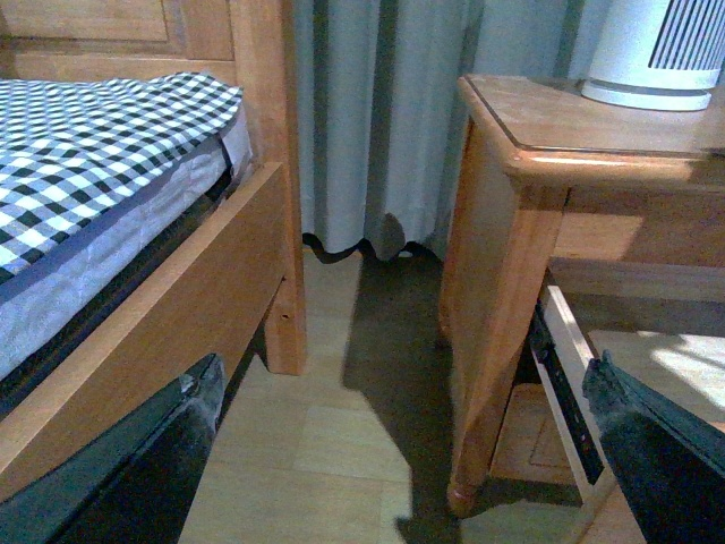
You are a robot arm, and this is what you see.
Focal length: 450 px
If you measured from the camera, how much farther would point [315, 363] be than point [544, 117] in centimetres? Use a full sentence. The offset in depth of point [315, 363] relative to point [544, 117] is 39.3 centimeters.
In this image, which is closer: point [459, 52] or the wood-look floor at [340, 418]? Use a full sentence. Of point [459, 52] and the wood-look floor at [340, 418], the one in front from the camera's view is the wood-look floor at [340, 418].
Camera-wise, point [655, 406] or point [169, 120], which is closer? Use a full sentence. Between point [655, 406] and point [169, 120], the lens is nearest to point [655, 406].
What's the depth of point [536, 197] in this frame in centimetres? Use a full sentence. From the viewpoint of this photo, point [536, 197] is 35.3 centimeters away.
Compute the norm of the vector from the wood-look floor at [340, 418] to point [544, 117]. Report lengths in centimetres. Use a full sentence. The estimated distance from point [544, 117] to the wood-look floor at [340, 418] is 51.9 centimeters.
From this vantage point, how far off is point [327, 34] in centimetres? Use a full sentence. From where the picture was taken, point [327, 34] is about 84.2 centimeters away.
